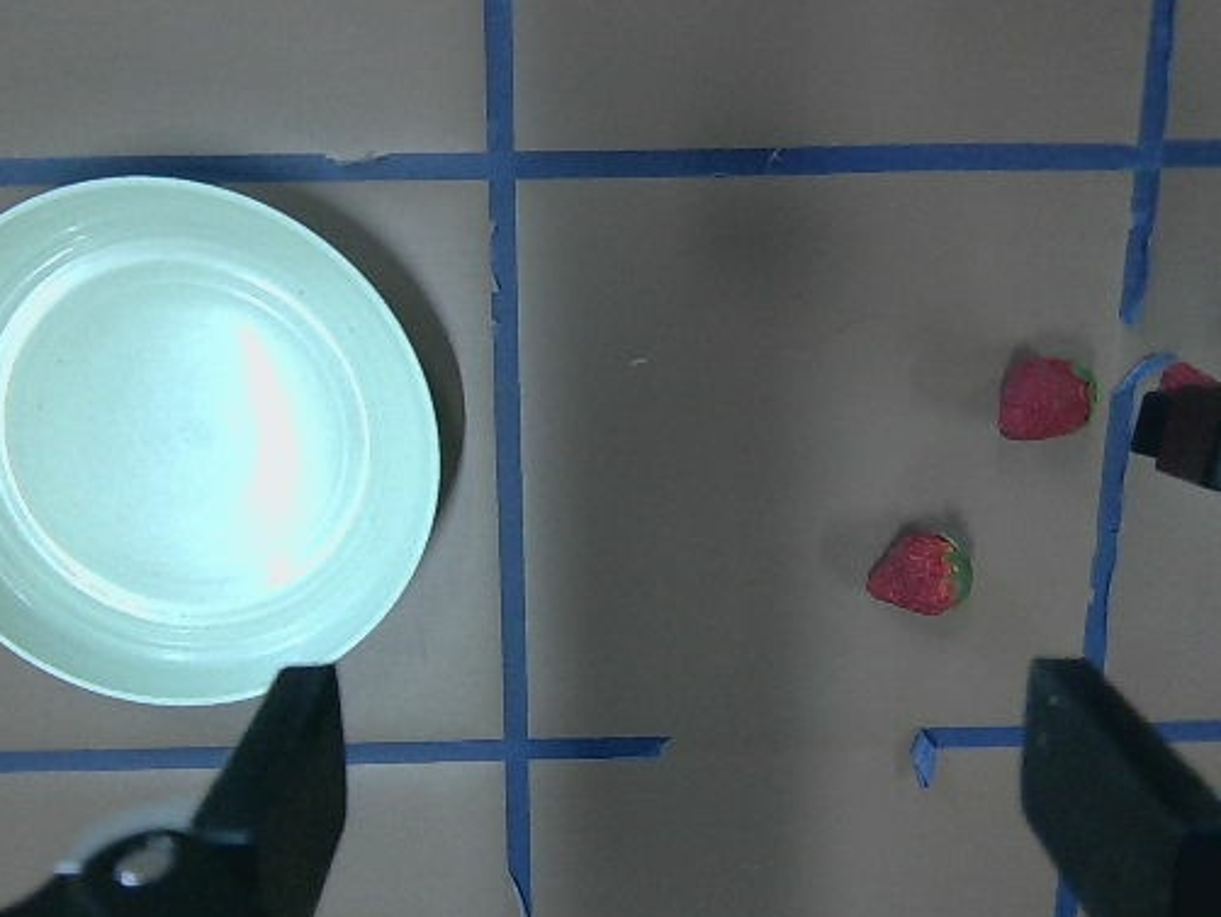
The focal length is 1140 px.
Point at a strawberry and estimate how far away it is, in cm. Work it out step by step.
Pixel: (923, 577)
Opposite edges: (882, 557), (969, 587)
Size in pixels = √((969 - 882)² + (587 - 557)²) = 92 px
Real size ≈ 3.4 cm
Depth = focal length × real size / size in pixels = 1140 × 3.4 / 92 = 42.1 cm
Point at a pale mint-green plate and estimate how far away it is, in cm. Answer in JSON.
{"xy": [166, 434], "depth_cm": 43.5}
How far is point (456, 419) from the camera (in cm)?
44.1
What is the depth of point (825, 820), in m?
0.487
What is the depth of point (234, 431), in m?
0.436
